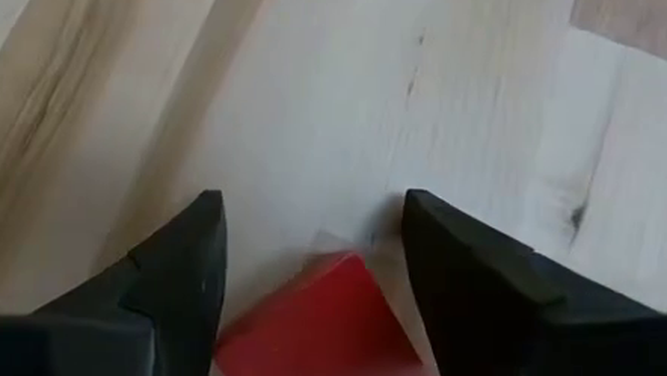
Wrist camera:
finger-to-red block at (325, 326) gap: 2.5 centimeters.
